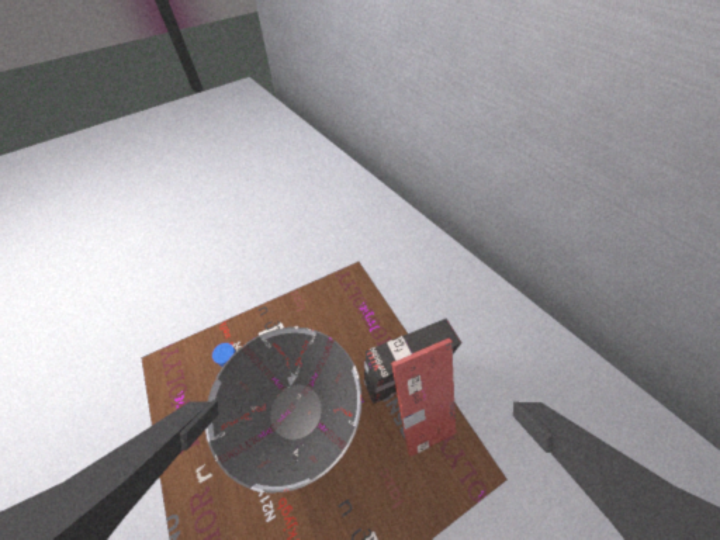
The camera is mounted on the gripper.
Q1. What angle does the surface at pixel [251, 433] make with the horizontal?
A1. Approximately 53°

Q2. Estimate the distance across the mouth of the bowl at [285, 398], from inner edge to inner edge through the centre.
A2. Approximately 18.2 centimeters

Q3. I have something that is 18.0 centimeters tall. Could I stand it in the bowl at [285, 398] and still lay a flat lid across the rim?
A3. No

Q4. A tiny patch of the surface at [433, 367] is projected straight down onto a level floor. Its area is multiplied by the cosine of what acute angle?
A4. Approximately 62°

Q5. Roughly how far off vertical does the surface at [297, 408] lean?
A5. Approximately 90°

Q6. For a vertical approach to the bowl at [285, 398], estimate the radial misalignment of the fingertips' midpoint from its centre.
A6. Approximately 11.0 centimeters

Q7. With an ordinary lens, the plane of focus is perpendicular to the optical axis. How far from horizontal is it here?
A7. Approximately 34°

